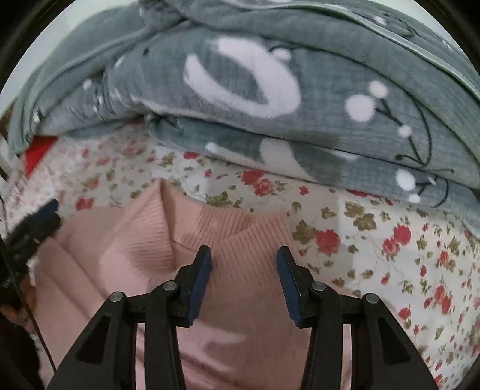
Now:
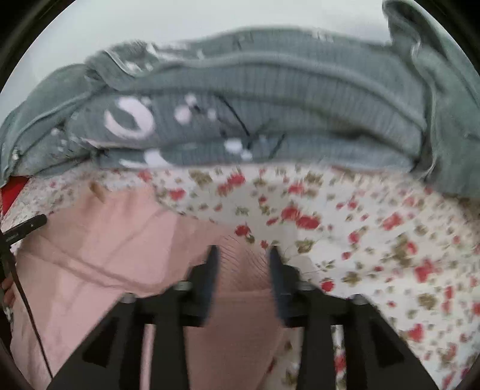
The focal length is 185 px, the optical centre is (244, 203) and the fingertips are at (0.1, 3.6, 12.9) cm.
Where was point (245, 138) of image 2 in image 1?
[417, 173]
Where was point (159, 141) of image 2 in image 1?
[300, 132]
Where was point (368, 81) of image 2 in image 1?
out of view
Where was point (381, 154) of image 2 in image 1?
out of view
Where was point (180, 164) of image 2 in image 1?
[325, 182]
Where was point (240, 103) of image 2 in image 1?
[438, 132]
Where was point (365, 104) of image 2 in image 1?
out of view
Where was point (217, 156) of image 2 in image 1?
[383, 188]
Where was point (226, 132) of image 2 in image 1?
[403, 159]
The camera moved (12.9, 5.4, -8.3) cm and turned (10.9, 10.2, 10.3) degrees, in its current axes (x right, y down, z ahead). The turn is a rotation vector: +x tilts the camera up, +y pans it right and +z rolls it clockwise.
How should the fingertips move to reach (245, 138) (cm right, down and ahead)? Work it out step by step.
Same point in image 1: (417, 173)
Lens distortion: too large to triangulate
Depth by eye ≈ 22.3 cm
Right of the camera ≈ 0.2 cm
Down from the camera ≈ -8.2 cm
From the fingertips = (right, down, depth) - fingertips = (0.2, -8.2, 22.3) - (0.1, 3.6, 12.9) = (0.1, -11.8, 9.4) cm
Between the fingers? no
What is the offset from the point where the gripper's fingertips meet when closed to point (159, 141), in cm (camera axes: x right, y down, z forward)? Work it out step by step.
Same point in image 1: (300, 132)
Lens distortion: too large to triangulate
Depth by eye ≈ 22.7 cm
Right of the camera ≈ -11.7 cm
Down from the camera ≈ -8.6 cm
From the fingertips = (right, down, depth) - fingertips = (-11.7, -8.6, 22.7) - (0.1, 3.6, 12.9) = (-11.8, -12.2, 9.8) cm
Between the fingers? no
